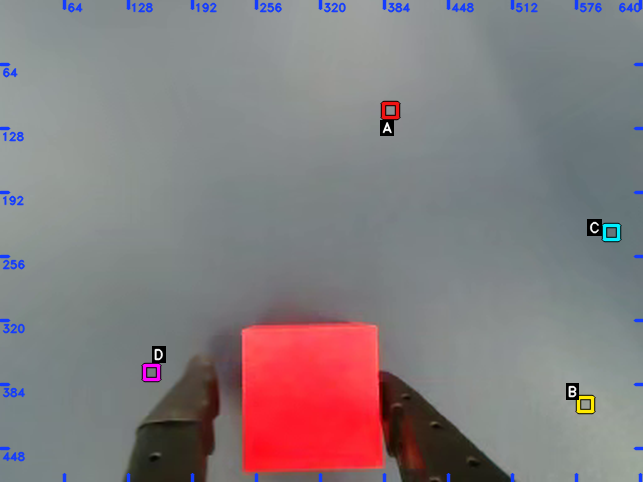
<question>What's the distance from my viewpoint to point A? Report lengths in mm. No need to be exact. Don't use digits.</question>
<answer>one hundred sixty-seven millimetres</answer>
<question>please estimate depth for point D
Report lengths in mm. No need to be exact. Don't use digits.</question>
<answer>one hundred forty-two millimetres</answer>
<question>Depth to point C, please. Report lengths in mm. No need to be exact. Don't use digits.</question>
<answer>one hundred sixty-six millimetres</answer>
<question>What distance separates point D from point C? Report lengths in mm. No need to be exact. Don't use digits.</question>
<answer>one hundred eighty-two millimetres</answer>
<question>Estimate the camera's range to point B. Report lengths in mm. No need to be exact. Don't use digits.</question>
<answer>one hundred fifty-four millimetres</answer>
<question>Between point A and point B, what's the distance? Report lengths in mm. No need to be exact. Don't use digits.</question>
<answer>one hundred thirty-two millimetres</answer>
